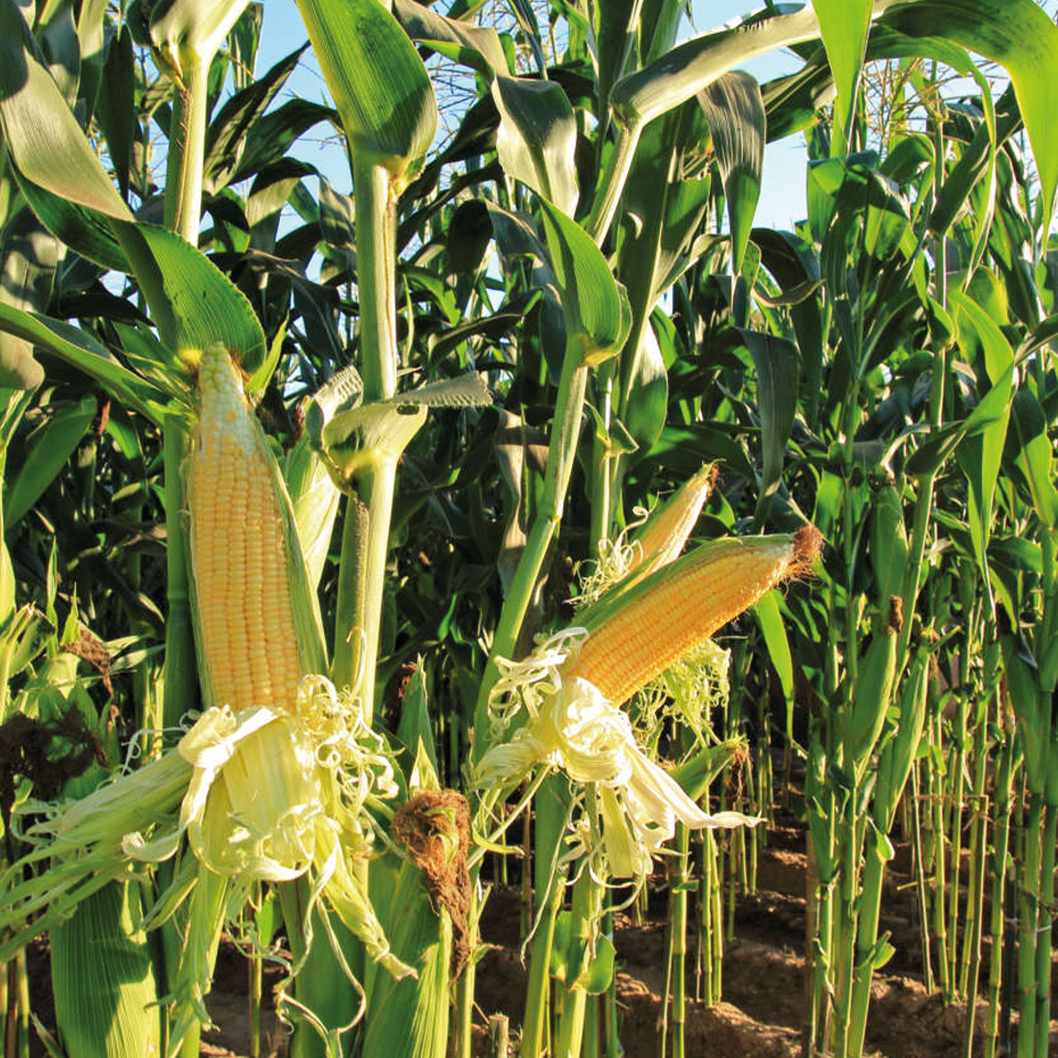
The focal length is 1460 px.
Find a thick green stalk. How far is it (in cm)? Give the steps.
Location: (373, 389)
Endpoints: (368, 720), (377, 164)
Size in the image = √((377 − 368)² + (720 − 164)²) = 556 px
True size ≈ 31.4 cm
Distance from the camera = focal length × true size ÷ size in the image = 1460 × 31.4 ÷ 556 = 82.5 cm
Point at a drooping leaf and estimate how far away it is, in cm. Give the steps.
Location: (993, 434)
Endpoints: (975, 302), (989, 604)
Size in the image = √((989 − 975)² + (604 − 302)²) = 302 px
True size ≈ 28.6 cm
Distance from the camera = focal length × true size ÷ size in the image = 1460 × 28.6 ÷ 302 = 138.3 cm
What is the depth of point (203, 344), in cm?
81.6
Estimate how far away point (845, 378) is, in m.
1.521
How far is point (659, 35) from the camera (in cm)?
110.8
